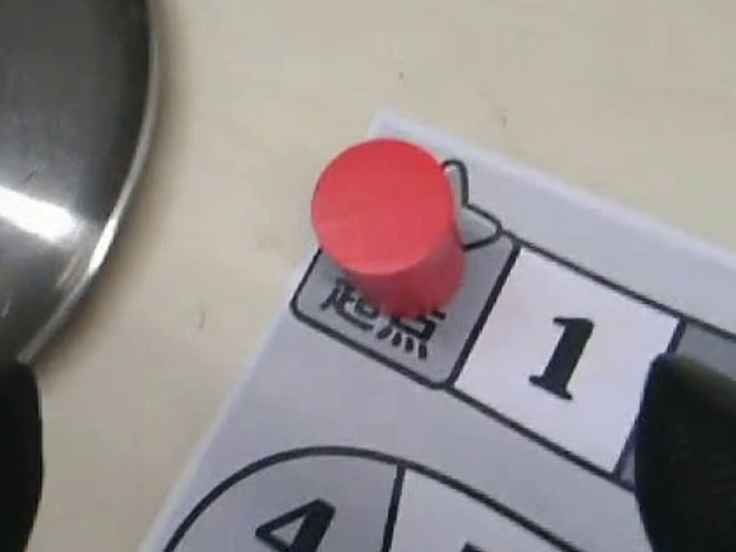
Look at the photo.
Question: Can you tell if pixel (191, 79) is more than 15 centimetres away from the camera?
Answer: yes

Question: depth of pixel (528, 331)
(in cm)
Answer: approx. 24.6 centimetres

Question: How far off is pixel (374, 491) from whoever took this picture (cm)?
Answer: approx. 24.1 centimetres

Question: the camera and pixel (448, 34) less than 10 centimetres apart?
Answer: no

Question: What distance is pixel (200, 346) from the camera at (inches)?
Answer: approx. 10.2 inches

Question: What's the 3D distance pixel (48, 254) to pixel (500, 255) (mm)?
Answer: approx. 141 millimetres

